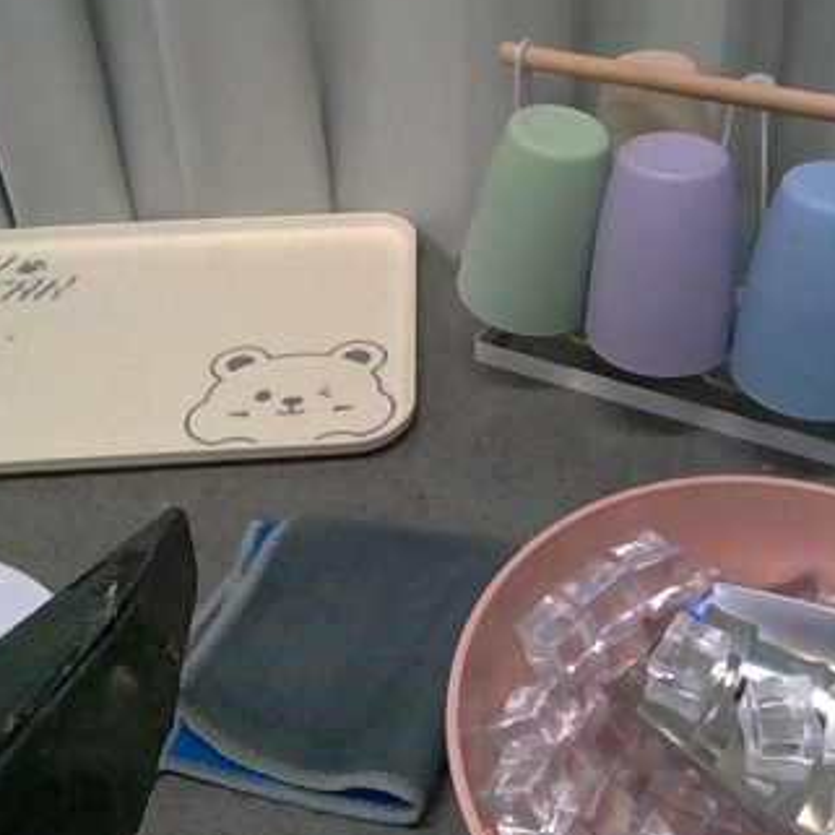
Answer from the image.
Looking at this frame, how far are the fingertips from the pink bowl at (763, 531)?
around 0.309 meters
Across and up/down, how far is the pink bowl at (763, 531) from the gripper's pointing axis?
0.085 meters right, then 0.200 meters down
